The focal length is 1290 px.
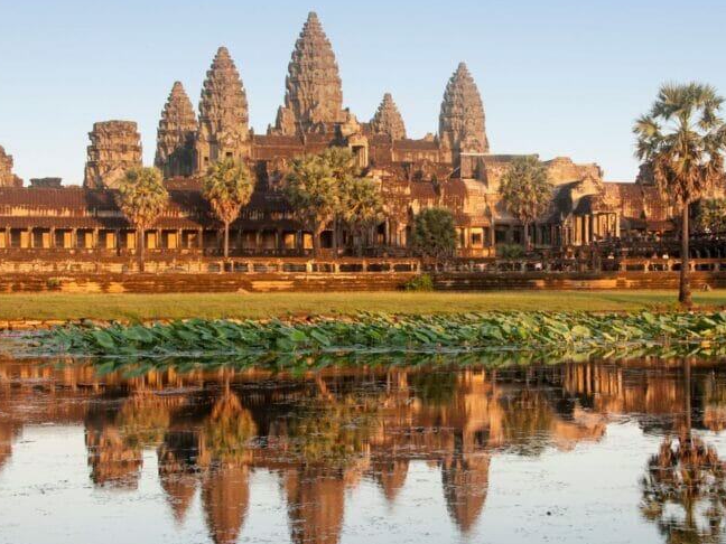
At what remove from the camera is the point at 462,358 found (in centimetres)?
2710

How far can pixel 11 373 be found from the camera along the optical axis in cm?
2491

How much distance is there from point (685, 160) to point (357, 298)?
14195mm

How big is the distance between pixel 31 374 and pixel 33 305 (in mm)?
20455

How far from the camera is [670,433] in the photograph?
53.9 ft

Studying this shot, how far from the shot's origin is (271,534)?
11.3 meters

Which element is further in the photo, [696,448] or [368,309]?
[368,309]

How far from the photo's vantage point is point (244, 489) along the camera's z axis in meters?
13.1

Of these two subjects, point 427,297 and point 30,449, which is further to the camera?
point 427,297

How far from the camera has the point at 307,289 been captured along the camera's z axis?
190 feet

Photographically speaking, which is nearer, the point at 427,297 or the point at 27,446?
the point at 27,446

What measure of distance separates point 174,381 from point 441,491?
35.4 feet

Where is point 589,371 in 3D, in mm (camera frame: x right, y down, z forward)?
(4282, 1875, 24288)

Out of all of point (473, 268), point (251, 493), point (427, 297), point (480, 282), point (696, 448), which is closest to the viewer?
point (251, 493)

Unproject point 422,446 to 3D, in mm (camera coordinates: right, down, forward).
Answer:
(723, 2096, 15602)

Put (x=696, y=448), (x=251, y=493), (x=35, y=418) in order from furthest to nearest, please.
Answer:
1. (x=35, y=418)
2. (x=696, y=448)
3. (x=251, y=493)

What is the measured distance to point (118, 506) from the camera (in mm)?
12640

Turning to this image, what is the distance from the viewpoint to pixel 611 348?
29391mm

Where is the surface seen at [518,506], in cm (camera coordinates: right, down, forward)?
(148, 224, 1233)

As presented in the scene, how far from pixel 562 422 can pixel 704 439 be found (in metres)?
2.25

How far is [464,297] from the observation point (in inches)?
2017

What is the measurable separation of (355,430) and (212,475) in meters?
3.29

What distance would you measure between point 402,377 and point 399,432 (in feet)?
21.4
